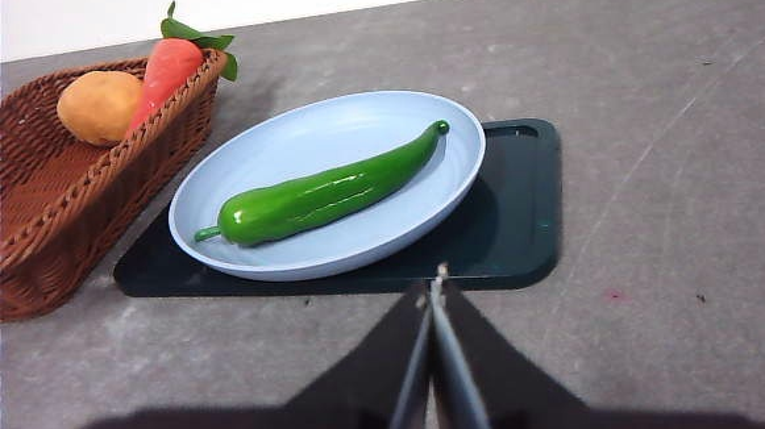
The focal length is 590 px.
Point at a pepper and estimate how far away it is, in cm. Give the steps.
Pixel: (325, 191)
Edges: (198, 240), (431, 154)
Apparent size = sqrt((431 - 198)^2 + (240 - 154)^2) = 248 px
True size: about 15.1 cm
Distance = focal length * true size / apparent size = 590 * 15.1 / 248 = 35.9 cm
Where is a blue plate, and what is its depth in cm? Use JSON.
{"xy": [277, 150], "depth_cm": 43.6}
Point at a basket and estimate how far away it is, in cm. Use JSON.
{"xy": [58, 201], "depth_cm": 32.6}
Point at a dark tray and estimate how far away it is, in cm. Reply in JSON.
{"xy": [516, 209], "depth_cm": 34.4}
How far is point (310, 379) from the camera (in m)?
0.272
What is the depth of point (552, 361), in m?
0.256
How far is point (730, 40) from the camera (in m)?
0.479
